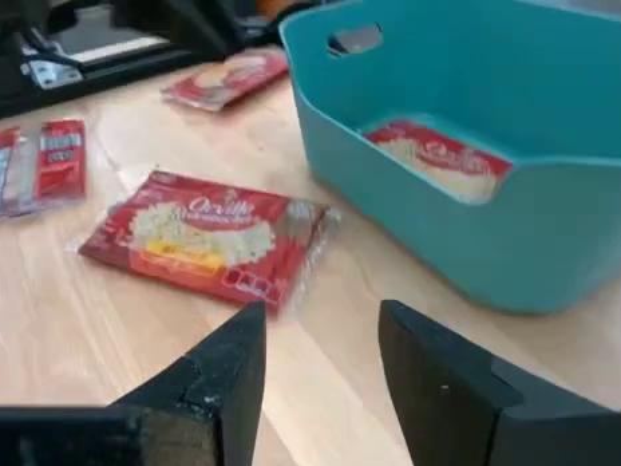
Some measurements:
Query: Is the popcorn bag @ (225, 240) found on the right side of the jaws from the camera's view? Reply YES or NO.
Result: NO.
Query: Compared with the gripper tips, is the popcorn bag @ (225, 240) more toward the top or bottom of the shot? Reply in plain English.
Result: The popcorn bag @ (225, 240) is nearer the top of the shot than the gripper tips.
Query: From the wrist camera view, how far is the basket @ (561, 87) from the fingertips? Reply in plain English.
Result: Roughly 32.5 centimeters.
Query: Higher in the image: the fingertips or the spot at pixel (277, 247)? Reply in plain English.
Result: In the image, the spot at pixel (277, 247) appears higher than the fingertips.
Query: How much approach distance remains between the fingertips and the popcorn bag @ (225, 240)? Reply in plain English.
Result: Still 19.4 centimeters.
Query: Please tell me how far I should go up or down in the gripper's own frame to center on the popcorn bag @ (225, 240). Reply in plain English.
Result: Move 5.2 centimeters down.
